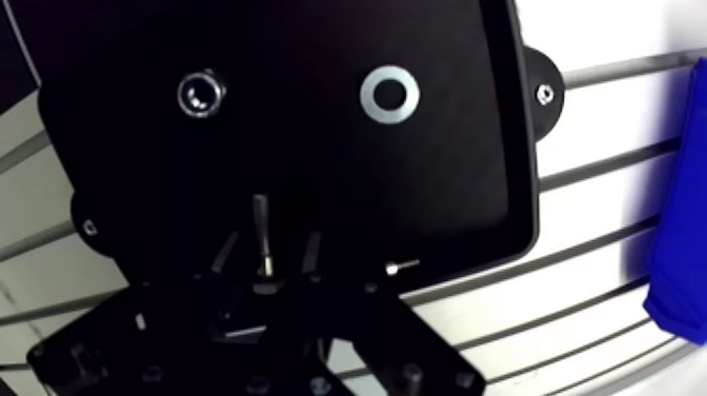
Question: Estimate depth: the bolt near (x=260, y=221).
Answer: ~171 mm

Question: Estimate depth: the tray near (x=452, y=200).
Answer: ~180 mm

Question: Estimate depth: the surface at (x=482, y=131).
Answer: ~165 mm

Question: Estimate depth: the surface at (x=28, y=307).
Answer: ~211 mm

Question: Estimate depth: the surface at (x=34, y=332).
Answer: ~224 mm

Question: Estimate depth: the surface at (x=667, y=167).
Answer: ~182 mm

